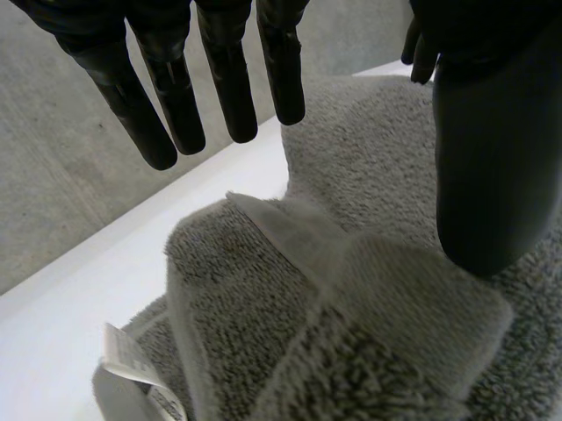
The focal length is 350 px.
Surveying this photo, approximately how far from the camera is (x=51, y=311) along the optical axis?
14.13 inches

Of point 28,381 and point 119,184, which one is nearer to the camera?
point 28,381

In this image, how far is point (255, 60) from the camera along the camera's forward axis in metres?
0.790

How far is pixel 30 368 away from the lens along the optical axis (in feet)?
0.891

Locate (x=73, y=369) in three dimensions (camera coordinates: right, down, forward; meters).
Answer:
(-0.147, 0.110, 0.240)

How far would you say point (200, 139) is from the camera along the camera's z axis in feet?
0.496

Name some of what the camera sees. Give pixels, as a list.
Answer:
- white label [132,367]

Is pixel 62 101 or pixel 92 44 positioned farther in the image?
pixel 62 101

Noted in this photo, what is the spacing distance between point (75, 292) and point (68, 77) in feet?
1.268

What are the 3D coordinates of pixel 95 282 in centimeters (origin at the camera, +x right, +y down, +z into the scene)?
(-20.3, 7.6, 37.3)

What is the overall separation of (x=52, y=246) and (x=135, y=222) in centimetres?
16.5

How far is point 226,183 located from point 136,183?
9.89 inches

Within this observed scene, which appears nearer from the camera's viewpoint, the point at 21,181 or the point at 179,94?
the point at 179,94

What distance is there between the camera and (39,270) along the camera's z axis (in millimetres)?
553

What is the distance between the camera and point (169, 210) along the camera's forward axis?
0.498 m

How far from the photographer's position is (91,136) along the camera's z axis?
0.595 meters

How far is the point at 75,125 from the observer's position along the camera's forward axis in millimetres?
578

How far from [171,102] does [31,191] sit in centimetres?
54.7
